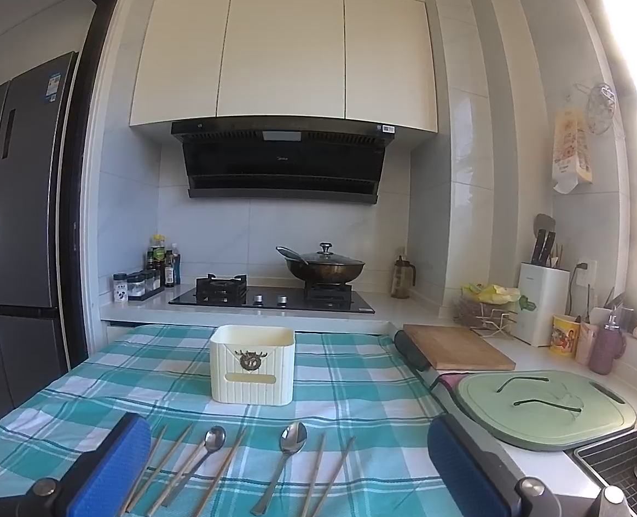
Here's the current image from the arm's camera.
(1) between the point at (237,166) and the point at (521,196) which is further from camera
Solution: the point at (237,166)
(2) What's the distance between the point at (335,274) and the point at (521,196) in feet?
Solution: 2.5 ft
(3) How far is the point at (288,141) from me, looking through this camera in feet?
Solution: 4.5 ft
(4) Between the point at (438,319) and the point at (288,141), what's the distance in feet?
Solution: 3.0 ft
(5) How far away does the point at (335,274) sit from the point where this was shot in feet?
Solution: 4.1 ft
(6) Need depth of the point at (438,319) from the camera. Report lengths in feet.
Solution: 3.7 ft
